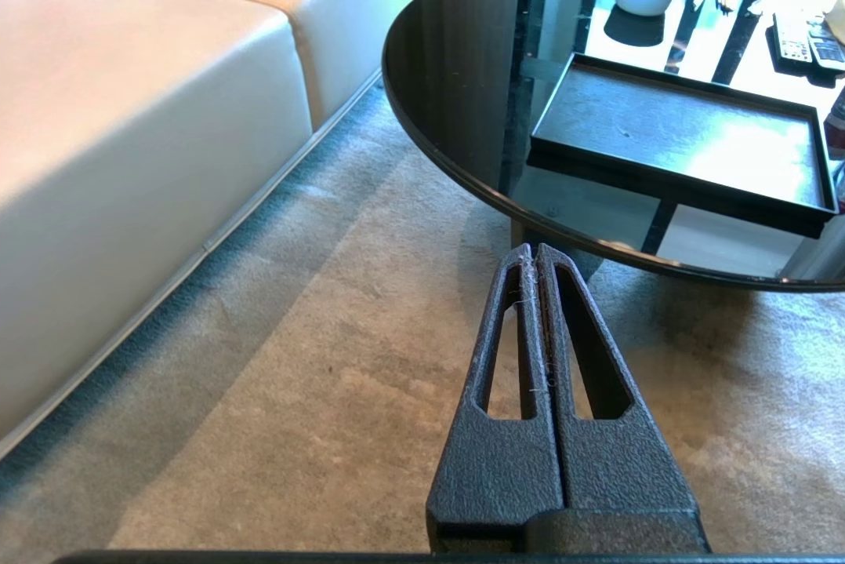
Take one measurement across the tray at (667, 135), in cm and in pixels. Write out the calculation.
True size: about 36.4 cm
Opposite edges: (547, 105), (829, 176)
Apparent size = sqrt((829 - 547)^2 + (176 - 105)^2) = 291 px
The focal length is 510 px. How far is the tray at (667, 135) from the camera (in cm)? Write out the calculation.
Depth = focal length * true size / apparent size = 510 * 36.4 / 291 = 63.8 cm
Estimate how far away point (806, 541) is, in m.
0.755
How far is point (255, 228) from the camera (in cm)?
113.3
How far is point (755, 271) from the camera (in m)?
0.527
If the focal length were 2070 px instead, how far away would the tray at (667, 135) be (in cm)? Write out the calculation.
Depth = focal length * true size / apparent size = 2070 * 36.4 / 291 = 258.9 cm
